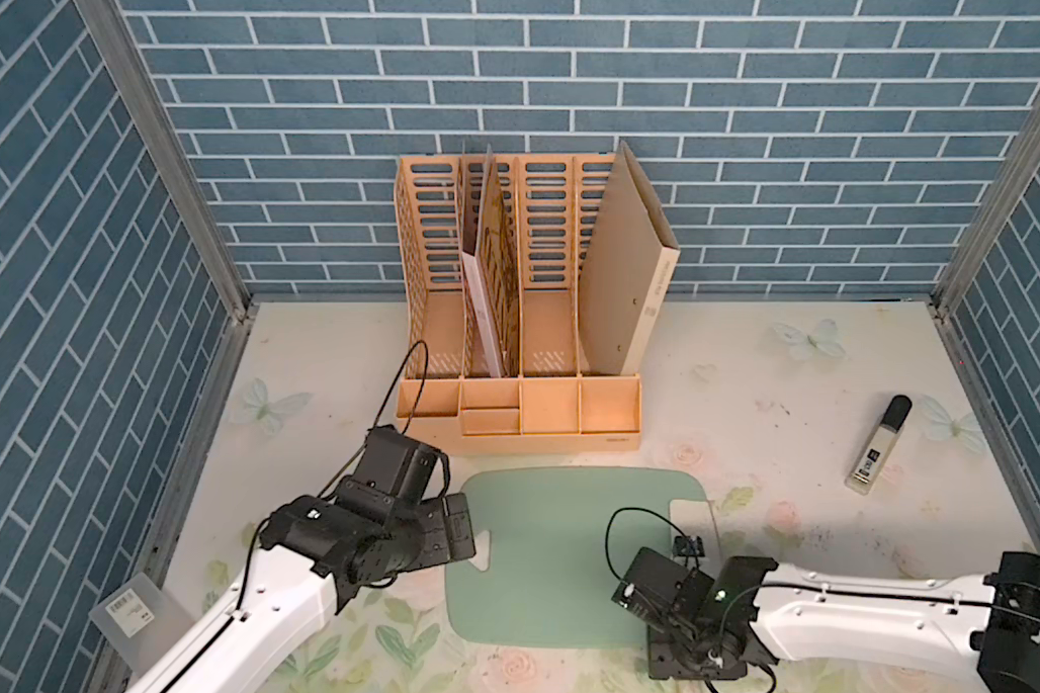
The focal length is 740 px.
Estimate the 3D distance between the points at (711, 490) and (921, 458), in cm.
31.1
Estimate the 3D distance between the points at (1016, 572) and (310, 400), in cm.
91.3
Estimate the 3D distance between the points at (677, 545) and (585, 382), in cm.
27.2
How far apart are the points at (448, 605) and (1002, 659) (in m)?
0.624
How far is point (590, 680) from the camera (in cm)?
85.1
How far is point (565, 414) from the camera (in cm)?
105.2
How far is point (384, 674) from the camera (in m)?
0.853
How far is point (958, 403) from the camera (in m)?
1.114
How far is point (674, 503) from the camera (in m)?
0.983
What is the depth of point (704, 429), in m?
1.066
